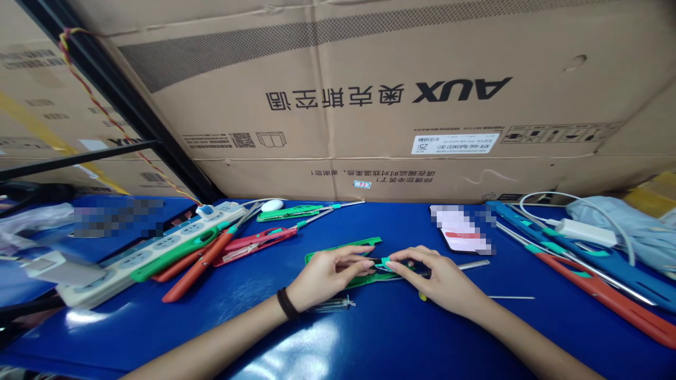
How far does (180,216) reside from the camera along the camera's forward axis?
500 mm

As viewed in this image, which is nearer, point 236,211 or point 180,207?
point 236,211

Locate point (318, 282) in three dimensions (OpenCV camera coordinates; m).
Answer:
(-0.031, 0.153, 0.212)

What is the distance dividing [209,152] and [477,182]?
643mm

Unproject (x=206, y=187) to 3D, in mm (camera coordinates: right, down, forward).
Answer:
(-396, -8, 490)

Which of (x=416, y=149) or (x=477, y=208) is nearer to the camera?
(x=416, y=149)

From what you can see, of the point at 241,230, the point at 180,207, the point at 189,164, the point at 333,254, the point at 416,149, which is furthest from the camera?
the point at 180,207

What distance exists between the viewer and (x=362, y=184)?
42.8 cm

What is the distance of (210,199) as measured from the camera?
0.51 meters

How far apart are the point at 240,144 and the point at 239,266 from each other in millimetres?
328

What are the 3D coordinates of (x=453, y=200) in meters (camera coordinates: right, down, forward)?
(0.291, 0.037, 0.448)

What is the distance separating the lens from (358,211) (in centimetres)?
44.4

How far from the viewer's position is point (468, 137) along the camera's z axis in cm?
31.4

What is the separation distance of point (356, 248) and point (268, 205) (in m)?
0.29

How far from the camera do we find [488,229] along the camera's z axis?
1.163 ft

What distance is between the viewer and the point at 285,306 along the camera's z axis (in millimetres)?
194

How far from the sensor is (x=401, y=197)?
17.81 inches

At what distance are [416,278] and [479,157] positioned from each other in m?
0.32

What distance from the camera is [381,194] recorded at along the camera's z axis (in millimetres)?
452

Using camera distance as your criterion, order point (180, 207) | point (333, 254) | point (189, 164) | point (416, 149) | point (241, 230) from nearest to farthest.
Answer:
point (333, 254) → point (416, 149) → point (241, 230) → point (189, 164) → point (180, 207)

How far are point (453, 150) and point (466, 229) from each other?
0.750 feet

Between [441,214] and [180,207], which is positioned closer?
[441,214]

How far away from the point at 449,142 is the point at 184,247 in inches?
22.38
